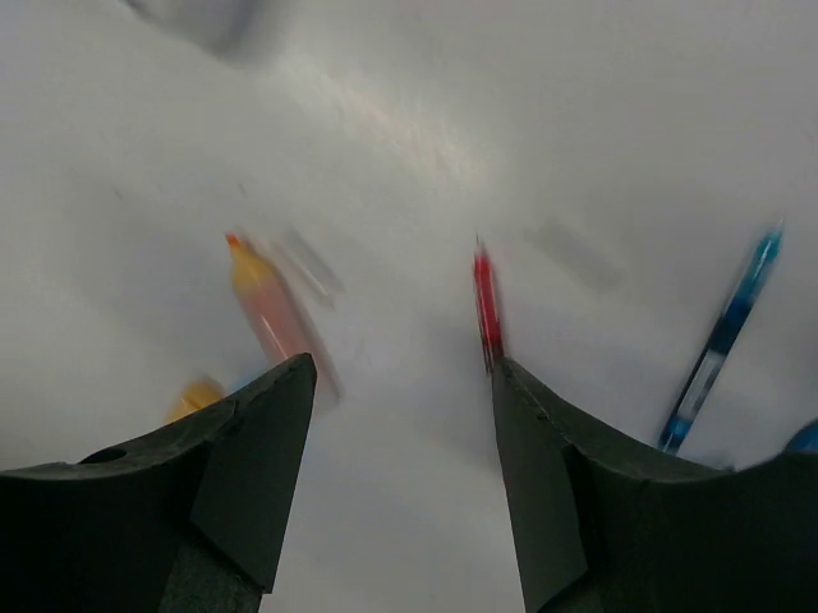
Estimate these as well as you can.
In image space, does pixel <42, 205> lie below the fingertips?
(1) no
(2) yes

1

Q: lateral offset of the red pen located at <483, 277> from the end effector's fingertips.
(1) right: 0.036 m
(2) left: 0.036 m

1

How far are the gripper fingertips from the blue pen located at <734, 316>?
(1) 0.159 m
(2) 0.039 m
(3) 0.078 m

1

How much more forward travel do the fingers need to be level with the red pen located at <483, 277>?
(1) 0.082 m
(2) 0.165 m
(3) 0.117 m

1

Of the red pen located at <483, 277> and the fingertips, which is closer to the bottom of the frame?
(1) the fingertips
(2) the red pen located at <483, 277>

1

